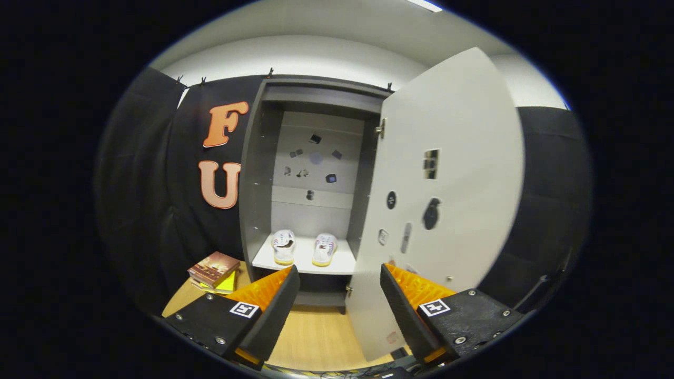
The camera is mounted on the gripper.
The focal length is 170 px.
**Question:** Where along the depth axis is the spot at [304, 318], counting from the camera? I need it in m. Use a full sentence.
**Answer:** The spot at [304, 318] has a depth from the camera of 0.507 m.

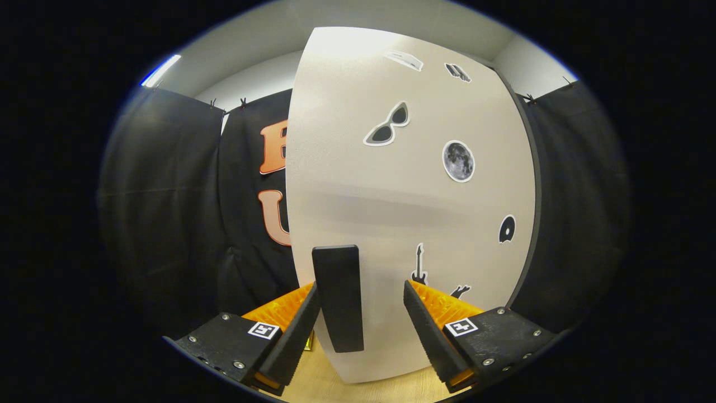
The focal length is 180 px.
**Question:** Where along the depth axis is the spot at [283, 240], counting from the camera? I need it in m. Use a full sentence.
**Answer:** The spot at [283, 240] has a depth from the camera of 0.741 m.

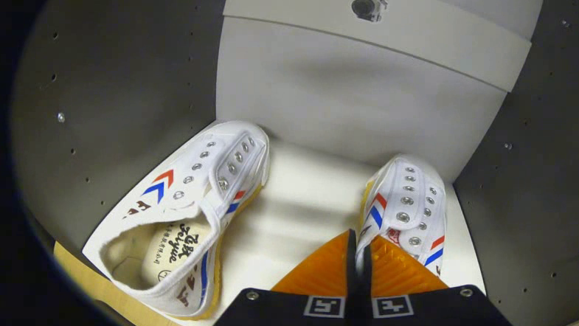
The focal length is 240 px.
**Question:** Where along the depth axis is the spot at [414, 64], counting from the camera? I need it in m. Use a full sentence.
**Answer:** The spot at [414, 64] has a depth from the camera of 0.208 m.

